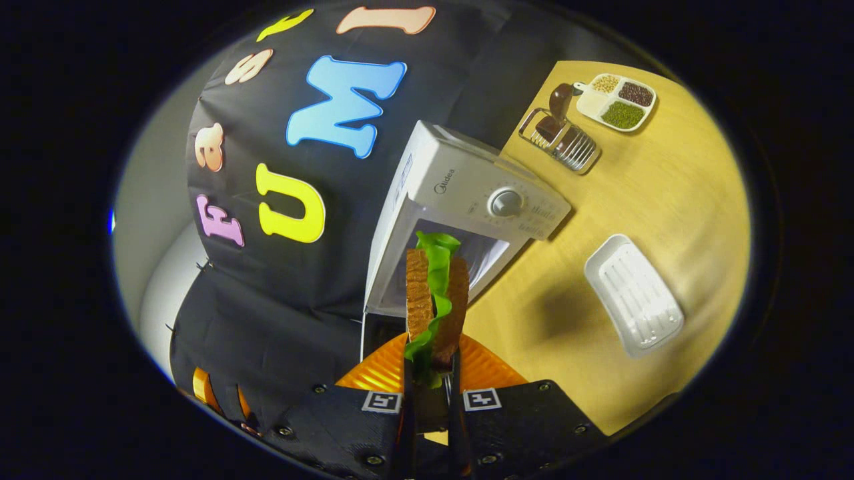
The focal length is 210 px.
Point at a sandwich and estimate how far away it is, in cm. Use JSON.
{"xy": [437, 351], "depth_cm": 10.6}
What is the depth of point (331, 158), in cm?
51.1
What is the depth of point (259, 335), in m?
0.75
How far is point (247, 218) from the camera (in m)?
0.60
